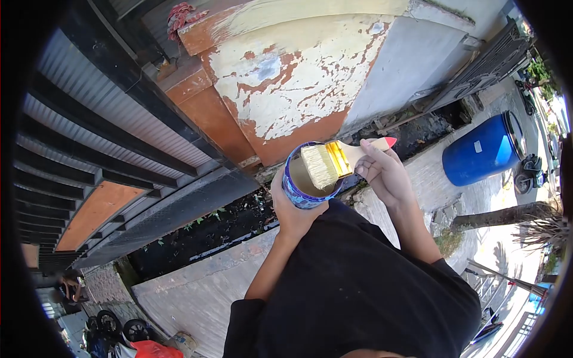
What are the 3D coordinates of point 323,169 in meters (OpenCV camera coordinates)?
(0.049, -0.016, 0.304)

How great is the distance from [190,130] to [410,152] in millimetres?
2179

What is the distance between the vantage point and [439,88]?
4.117ft

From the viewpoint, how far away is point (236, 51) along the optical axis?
1.162 ft

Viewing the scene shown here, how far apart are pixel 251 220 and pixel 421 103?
2.299 metres

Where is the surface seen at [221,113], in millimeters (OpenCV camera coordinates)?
(-260, -236, 590)

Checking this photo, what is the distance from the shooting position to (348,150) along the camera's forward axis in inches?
12.34

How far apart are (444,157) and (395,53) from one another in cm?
141.7

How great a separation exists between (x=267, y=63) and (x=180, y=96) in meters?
0.261

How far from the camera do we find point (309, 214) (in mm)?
383

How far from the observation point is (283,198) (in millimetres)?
363

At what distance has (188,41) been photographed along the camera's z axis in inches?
9.70

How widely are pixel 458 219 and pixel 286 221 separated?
161.3cm

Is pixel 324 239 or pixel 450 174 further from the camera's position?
pixel 450 174

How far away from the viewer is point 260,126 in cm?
80.2

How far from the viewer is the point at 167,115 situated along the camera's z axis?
27.1 cm

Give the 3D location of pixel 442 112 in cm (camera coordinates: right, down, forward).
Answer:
(217.6, -98.7, 189.7)

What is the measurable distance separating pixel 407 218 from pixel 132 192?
0.790m

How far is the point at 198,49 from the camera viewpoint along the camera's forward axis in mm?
278
